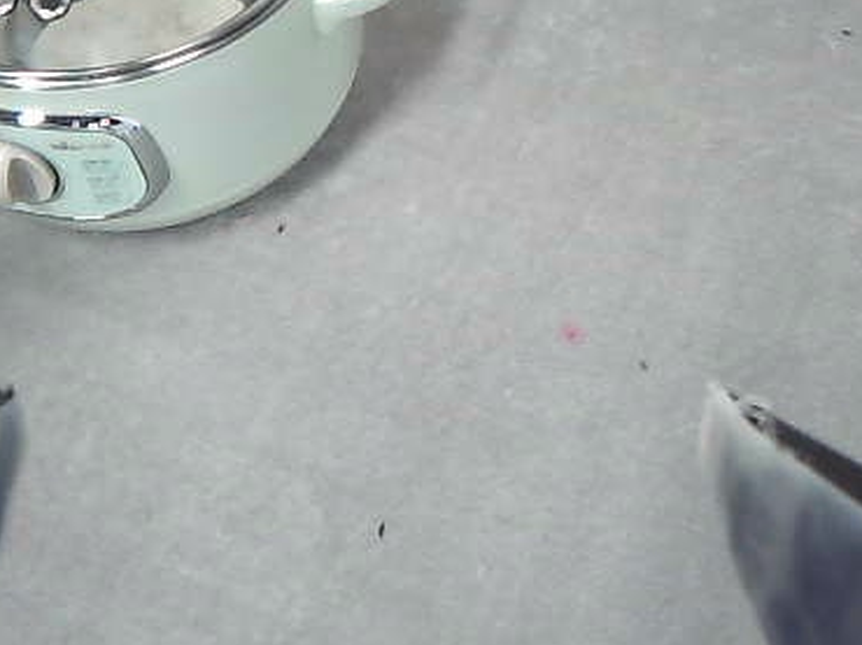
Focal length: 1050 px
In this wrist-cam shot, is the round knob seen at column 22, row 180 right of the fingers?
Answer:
No.
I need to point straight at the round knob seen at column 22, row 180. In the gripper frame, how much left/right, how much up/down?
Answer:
Left 159 millimetres / down 82 millimetres.
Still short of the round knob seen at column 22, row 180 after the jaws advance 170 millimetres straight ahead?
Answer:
Yes.
